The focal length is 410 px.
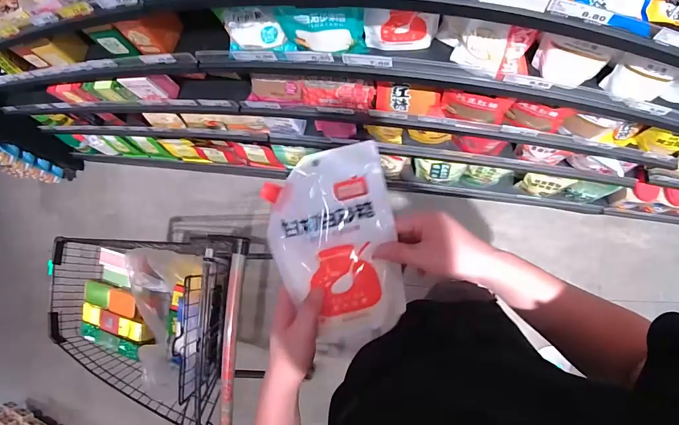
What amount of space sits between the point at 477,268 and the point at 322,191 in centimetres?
19.1

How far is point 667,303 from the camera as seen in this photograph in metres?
1.133

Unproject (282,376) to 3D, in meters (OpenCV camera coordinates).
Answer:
(-0.070, 0.183, 0.433)

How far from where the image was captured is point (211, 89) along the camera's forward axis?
1.042 meters

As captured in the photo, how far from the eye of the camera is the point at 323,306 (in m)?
0.456

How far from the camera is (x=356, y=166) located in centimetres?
46.3

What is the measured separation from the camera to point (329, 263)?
1.533ft

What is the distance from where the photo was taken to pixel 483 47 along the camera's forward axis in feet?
2.040

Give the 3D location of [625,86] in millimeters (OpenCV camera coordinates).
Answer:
(516, -239, 588)

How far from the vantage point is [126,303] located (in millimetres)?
1083

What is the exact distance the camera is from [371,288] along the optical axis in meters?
0.471

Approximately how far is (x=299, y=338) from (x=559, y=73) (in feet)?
2.045

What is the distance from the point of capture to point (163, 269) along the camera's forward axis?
95.3cm

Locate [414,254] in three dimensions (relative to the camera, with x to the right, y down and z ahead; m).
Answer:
(0.084, 0.047, 0.452)
